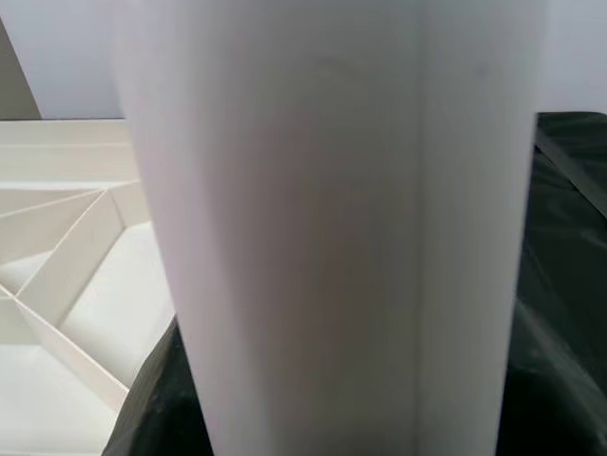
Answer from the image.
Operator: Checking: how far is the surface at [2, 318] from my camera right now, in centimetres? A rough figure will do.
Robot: 21 centimetres.
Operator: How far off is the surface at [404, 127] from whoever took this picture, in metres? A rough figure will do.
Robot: 0.05 metres.
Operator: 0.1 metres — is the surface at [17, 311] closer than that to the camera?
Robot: Nope.
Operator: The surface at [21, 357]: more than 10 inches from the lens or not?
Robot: Nope.
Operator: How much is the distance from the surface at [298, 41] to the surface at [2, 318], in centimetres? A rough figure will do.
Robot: 23 centimetres.
